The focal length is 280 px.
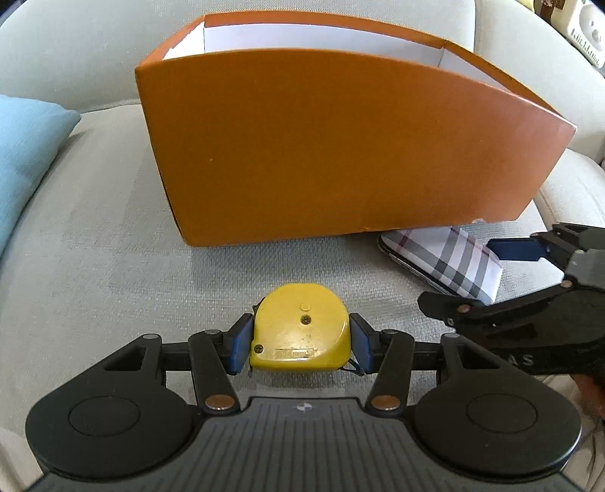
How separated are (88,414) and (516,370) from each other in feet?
0.376

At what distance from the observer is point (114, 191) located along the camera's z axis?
20.5 cm

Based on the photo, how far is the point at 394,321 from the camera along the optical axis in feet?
0.596

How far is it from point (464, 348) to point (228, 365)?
8.5 centimetres

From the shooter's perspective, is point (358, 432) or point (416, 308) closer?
point (358, 432)

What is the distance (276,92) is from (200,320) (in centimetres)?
13.5

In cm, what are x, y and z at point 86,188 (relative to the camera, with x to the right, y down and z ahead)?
(-20.6, -6.4, 20.3)

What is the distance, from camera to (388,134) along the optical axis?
124mm

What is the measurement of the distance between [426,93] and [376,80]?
2.7 cm

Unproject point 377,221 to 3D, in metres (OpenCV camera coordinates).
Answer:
(0.045, -0.022, 0.178)

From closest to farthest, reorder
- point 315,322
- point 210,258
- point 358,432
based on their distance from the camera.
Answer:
point 358,432, point 315,322, point 210,258

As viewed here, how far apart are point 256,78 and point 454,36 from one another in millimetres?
456

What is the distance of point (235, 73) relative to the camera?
8.8 cm

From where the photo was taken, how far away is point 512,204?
190 mm

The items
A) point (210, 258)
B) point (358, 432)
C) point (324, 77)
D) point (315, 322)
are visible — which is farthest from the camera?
point (210, 258)

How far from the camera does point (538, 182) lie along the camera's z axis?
17.3 centimetres

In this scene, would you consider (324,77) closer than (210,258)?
Yes

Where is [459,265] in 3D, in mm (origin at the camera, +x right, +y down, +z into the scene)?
(108, 7, 182)

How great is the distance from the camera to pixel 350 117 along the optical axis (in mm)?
114

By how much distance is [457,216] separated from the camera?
19.0 cm

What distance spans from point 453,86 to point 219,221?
5.54 inches

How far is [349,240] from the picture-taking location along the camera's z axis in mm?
208

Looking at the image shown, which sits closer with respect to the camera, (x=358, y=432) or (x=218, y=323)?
(x=358, y=432)
